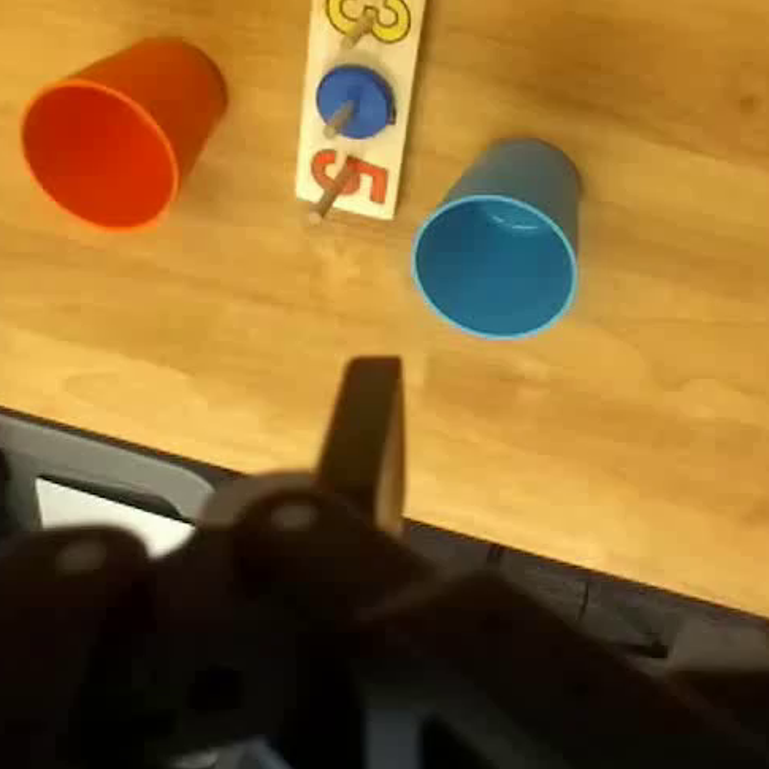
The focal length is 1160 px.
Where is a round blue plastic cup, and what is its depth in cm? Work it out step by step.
Position in the image: (493, 243)
Edge pixels: (492, 338), (499, 145)
Size in pixels = √((499 − 492)² + (338 − 145)²) = 193 px
True size ≈ 9.2 cm
Depth = focal length × true size ÷ size in pixels = 1160 × 9.2 ÷ 193 = 55.3 cm
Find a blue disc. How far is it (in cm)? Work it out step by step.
Position in the image: (354, 84)
Edge pixels: (328, 72), (383, 127)
Size in pixels = √((383 − 328)² + (127 − 72)²) = 78 px
True size ≈ 3.7 cm
Depth = focal length × true size ÷ size in pixels = 1160 × 3.7 ÷ 78 = 55.0 cm
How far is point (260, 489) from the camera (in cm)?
12.0
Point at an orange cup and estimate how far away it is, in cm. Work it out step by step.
Position in the image: (86, 132)
Edge pixels: (40, 183), (223, 91)
Size in pixels = √((223 − 40)² + (183 − 91)²) = 205 px
True size ≈ 9.8 cm
Depth = focal length × true size ÷ size in pixels = 1160 × 9.8 ÷ 205 = 55.5 cm
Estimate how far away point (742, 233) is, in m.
0.592
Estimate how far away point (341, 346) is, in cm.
68.1
